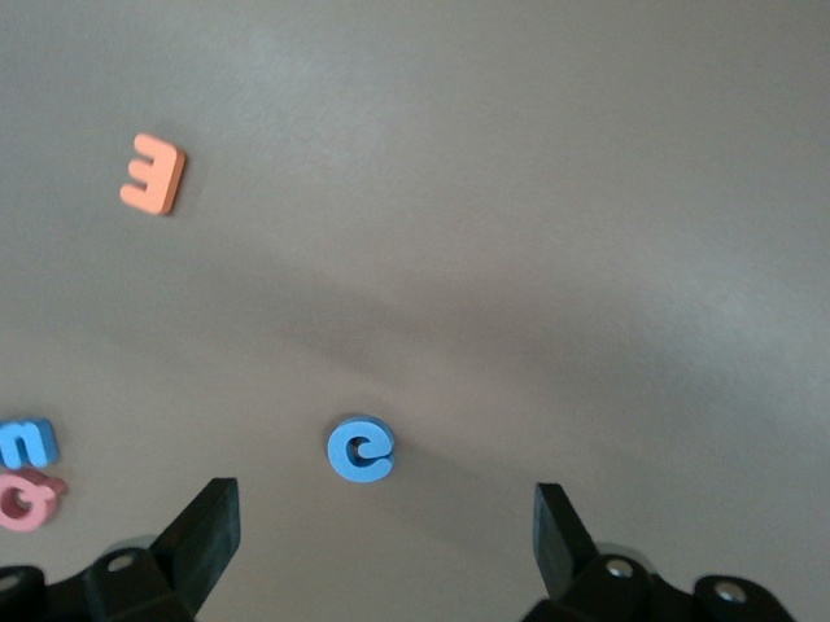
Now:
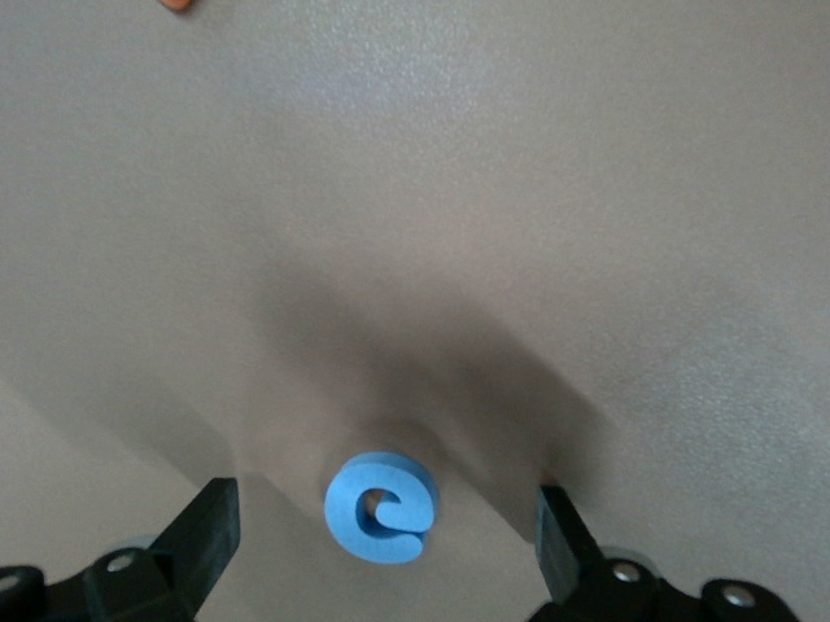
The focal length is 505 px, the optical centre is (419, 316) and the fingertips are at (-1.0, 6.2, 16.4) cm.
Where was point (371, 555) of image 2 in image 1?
[358, 476]
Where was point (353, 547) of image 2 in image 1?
[346, 473]
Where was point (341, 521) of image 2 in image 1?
[338, 458]
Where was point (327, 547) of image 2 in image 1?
[329, 475]
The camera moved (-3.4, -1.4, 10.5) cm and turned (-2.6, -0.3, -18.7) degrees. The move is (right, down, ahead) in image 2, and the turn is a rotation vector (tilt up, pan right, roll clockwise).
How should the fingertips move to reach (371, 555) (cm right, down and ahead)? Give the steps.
In image 1: (358, 476)
Lens distortion: small
Corrected for the turn = (358, 476) rotated by (2.6, 0.3, 18.7) degrees = (318, 424)
Disparity in y = 424 − 555 = -131 px
Pixels from centre = 424 − 316 = 108 px
Depth = (focal length × move down − pixels from centre × move ahead) ÷ disparity = (505 × (-1.4) − 108 × 10.5) ÷ (-131) = (-707 − 1134) ÷ (-131) = -1841 ÷ (-131) = 14.1 cm
Right of the camera = (x − centre x) × depth ÷ focal length = (371 − 419) × 14.1 ÷ 505 = -1.3 cm
Down from the camera = (y − centre y) × depth ÷ focal length = (555 − 316) × 14.1 ÷ 505 = 6.7 cm
Offset = (right, down, depth) − fingertips = (-1.3, 6.7, 14.1) − (-1.0, 6.2, 16.4) = (-0.3, 0.5, -2.3) cm
Between the fingers? yes
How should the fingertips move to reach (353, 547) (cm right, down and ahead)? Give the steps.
In image 1: (346, 473)
Lens distortion: small
Corrected for the turn = (346, 473) rotated by (2.6, 0.3, 18.7) degrees = (307, 418)
Disparity in y = 418 − 547 = -129 px
Pixels from centre = 418 − 316 = 102 px
Depth = (focal length × move down − pixels from centre × move ahead) ÷ disparity = (505 × (-1.4) − 102 × 10.5) ÷ (-129) = (-707 − 1071) ÷ (-129) = -1778 ÷ (-129) = 13.8 cm
Right of the camera = (x − centre x) × depth ÷ focal length = (353 − 419) × 13.8 ÷ 505 = -1.8 cm
Down from the camera = (y − centre y) × depth ÷ focal length = (547 − 316) × 13.8 ÷ 505 = 6.3 cm
Offset = (right, down, depth) − fingertips = (-1.8, 6.3, 13.8) − (-1.0, 6.2, 16.4) = (-0.8, 0.1, -2.6) cm
Between the fingers? maybe
